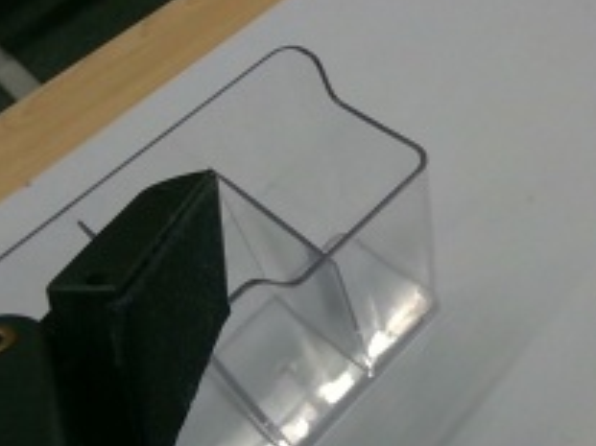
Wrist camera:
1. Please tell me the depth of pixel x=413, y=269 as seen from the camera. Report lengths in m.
Depth: 0.21 meters.
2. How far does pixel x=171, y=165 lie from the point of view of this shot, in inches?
It's roughly 8 inches from the lens.
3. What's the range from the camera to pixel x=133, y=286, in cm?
Estimated at 8 centimeters.
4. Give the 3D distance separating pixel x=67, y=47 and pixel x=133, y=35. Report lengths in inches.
Best guess: 52 inches.
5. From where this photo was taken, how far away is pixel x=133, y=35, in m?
0.45 meters.
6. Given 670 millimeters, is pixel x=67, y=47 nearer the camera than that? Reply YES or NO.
NO
